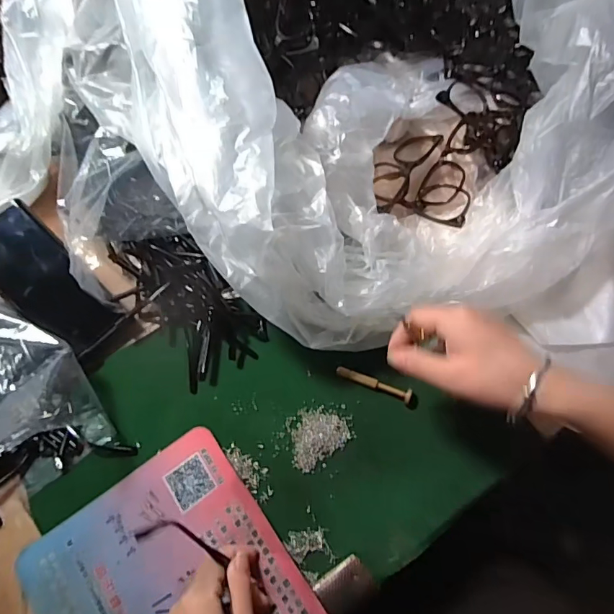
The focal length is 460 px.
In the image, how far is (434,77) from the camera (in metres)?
0.572

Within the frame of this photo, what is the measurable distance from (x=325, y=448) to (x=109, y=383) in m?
0.224

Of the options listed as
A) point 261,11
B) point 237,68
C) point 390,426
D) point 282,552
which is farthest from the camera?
point 261,11

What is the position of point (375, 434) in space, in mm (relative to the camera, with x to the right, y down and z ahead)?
(65, 121, 439)

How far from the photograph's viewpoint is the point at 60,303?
1.513ft

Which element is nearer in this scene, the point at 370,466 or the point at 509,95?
the point at 370,466

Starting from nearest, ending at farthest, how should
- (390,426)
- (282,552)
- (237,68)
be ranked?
(237,68)
(282,552)
(390,426)

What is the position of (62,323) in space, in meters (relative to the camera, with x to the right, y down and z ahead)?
(-0.244, 0.016, 0.461)

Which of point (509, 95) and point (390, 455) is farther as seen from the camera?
point (509, 95)

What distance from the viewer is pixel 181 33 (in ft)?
1.156

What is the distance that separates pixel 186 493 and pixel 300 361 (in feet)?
0.525

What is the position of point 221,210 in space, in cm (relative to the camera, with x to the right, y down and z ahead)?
(-6.1, -6.8, 32.9)

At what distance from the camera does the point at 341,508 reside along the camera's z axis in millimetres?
415

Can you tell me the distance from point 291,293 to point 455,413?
197mm

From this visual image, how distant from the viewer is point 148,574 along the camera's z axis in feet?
1.300

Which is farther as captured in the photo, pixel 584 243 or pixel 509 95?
pixel 509 95

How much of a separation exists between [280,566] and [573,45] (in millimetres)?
501

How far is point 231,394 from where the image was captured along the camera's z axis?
45.6cm

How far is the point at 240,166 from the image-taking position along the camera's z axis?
1.105 feet

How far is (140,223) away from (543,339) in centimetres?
41.8

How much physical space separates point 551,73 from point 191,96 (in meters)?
0.341

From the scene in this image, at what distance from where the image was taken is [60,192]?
1.568 ft

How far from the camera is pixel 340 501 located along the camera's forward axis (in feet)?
1.369
